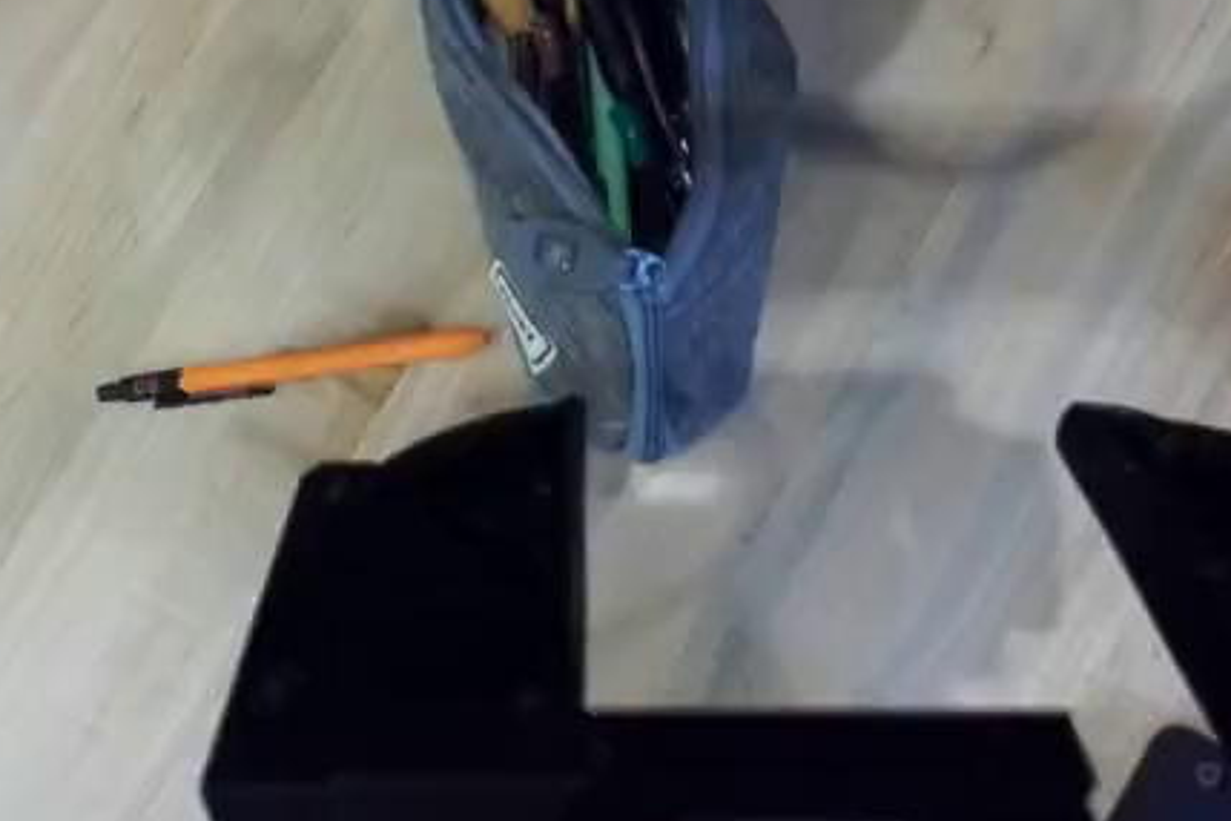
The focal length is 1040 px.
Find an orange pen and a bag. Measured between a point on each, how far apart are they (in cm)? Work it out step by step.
Orange pen: pixel (225, 380), depth ≈ 38.3 cm
Bag: pixel (638, 320), depth ≈ 29.9 cm
Gap in the image plane ≈ 14.9 cm
Depth gap = 38.3 - 29.9 = 8.4 cm
Distance = √(gap in the image plane² + depth gap²) = √(14.9² + 8.4²) = 17.1 cm
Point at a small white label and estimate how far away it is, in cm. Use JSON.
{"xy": [535, 348], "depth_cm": 34.1}
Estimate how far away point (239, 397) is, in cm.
38.6
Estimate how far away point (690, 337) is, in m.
0.322
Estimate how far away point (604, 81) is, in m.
0.355
